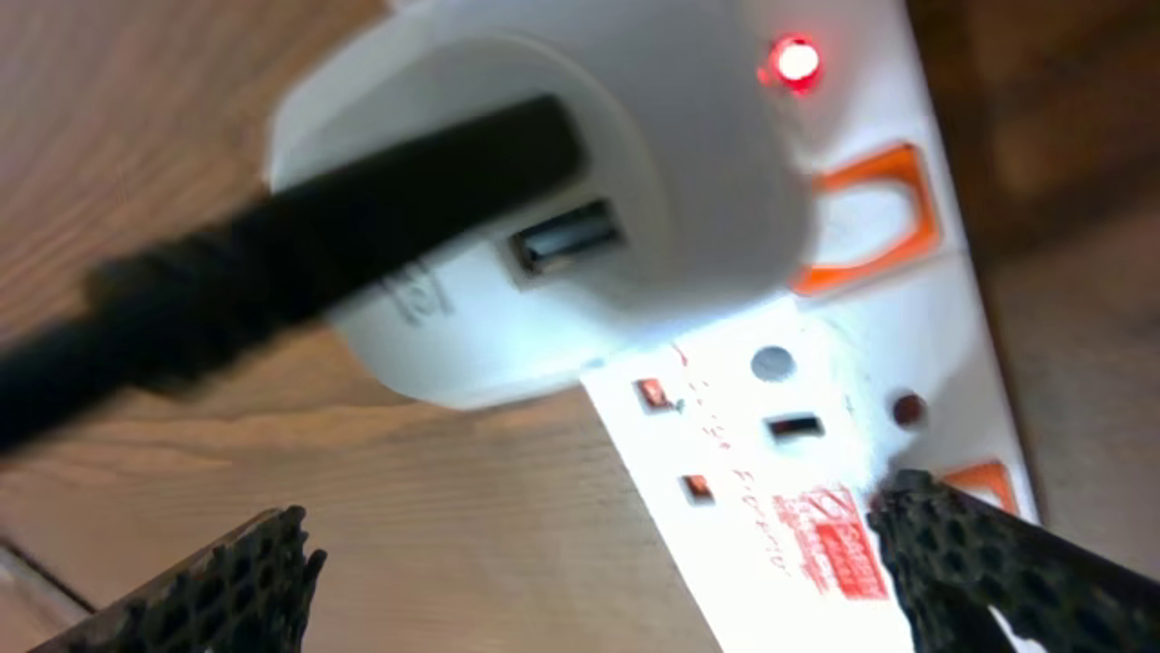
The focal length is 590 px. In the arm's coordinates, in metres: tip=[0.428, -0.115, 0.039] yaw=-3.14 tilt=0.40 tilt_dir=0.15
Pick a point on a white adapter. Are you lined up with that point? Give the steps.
White adapter: pixel (662, 243)
Going straight down, the gripper lands at: (623, 447)
Offset right in the image ~ 0.013 m
Offset up in the image ~ 0.056 m
Image right, in the arm's axes = (cos(yaw), sin(yaw)) = (cos(-3.14), sin(-3.14)) = (-1.000, -0.002)
Image up, in the arm's axes = (-sin(yaw), cos(yaw)) = (0.002, -1.000)
Move = offset right * image right + offset up * image up = 0.013 * (-1.000, -0.002) + 0.056 * (0.002, -1.000) = (-0.013, -0.056) m
Target = tip + move = (0.428, -0.115) + (-0.013, -0.056) = (0.415, -0.171) m
Length of the move = sqrt((-0.013)**2 + (-0.056)**2) = 0.057 m
Lined up (within 0.02 m)? 0.057 >= 0.02, so no
